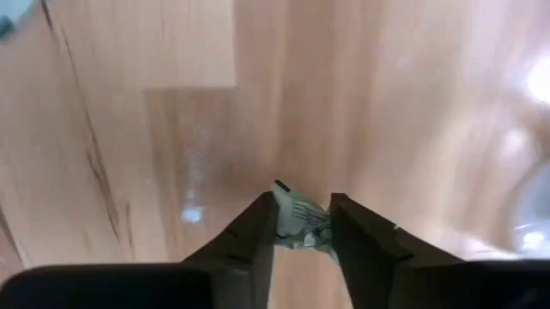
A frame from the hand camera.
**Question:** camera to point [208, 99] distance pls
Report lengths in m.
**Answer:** 0.106 meters

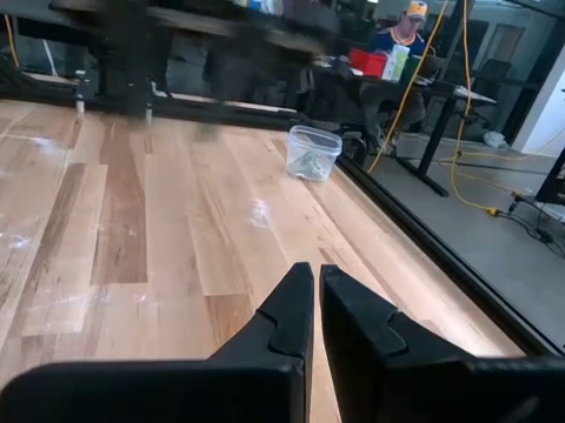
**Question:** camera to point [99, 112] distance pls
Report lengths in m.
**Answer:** 0.657 meters

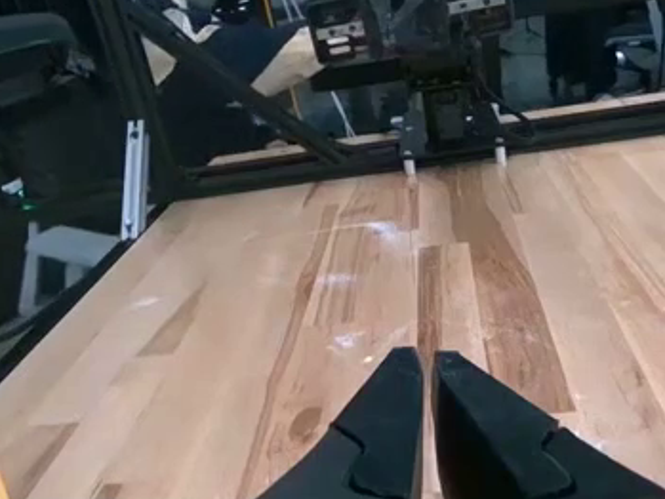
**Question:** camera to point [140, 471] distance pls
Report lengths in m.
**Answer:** 0.362 meters

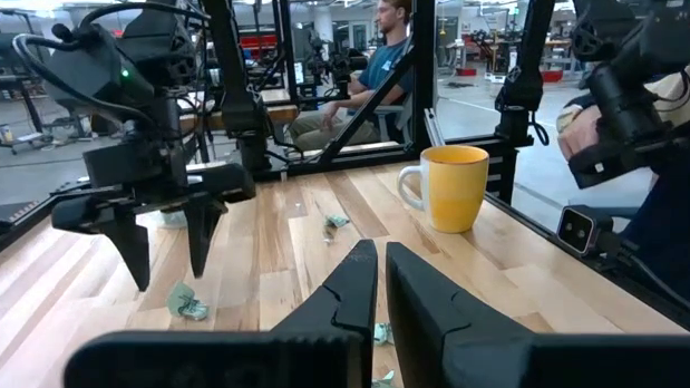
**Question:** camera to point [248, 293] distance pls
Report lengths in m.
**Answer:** 0.395 meters

